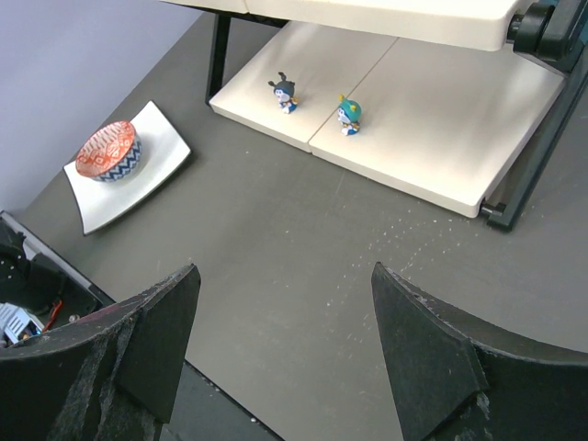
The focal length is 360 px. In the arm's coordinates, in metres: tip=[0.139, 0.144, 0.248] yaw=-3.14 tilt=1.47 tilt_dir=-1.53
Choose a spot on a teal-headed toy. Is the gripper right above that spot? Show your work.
Teal-headed toy: pixel (350, 109)
Spot straight below the gripper: (374, 379)
Offset right in the picture ≈ 0.019 m (as if seen from straight overhead; perspective puts the point's pixel left of the landing spot)
Offset up in the picture ≈ 0.289 m
Picture right, in the arm's axes = (cos(yaw), sin(yaw)) = (cos(-3.14), sin(-3.14)) = (-1.000, -0.002)
Picture up, in the arm's axes = (-sin(yaw), cos(yaw)) = (0.002, -1.000)
Move = offset right × picture right + offset up × picture up = 0.019 × (-1.000, -0.002) + 0.289 × (0.002, -1.000) = (-0.018, -0.289) m
Target = tip + move = (0.139, 0.144) + (-0.018, -0.289) = (0.121, -0.145) m
Length of the move = √((-0.018)² + (-0.289)²) = 0.290 m
Lined up (within 0.02 m)? 0.290 ≥ 0.02, so no
